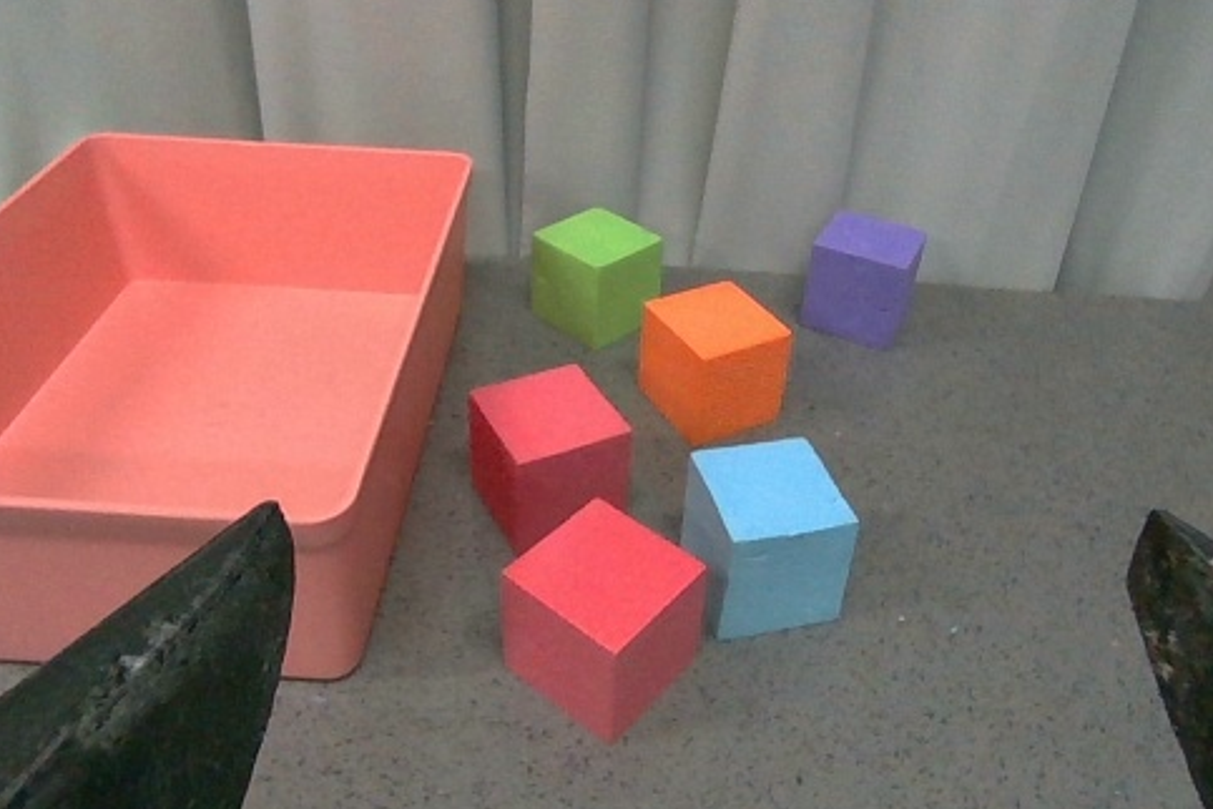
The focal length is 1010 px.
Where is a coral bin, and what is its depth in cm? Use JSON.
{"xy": [197, 330], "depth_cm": 62.3}
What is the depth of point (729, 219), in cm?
70.6
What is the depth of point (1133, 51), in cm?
65.6
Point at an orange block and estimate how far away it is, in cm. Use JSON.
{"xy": [717, 355], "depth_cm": 53.0}
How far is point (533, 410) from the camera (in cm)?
48.4
